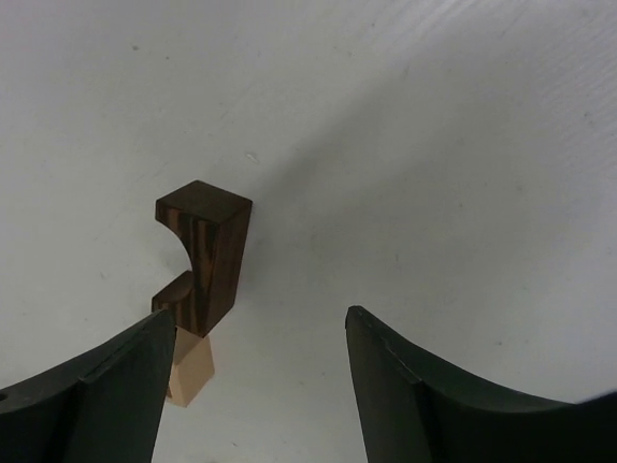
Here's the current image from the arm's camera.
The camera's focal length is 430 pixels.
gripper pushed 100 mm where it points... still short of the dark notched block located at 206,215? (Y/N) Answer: N.
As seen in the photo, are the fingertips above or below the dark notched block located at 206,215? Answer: Below.
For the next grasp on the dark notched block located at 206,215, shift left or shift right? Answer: Left.
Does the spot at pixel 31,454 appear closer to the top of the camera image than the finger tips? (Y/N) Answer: N.
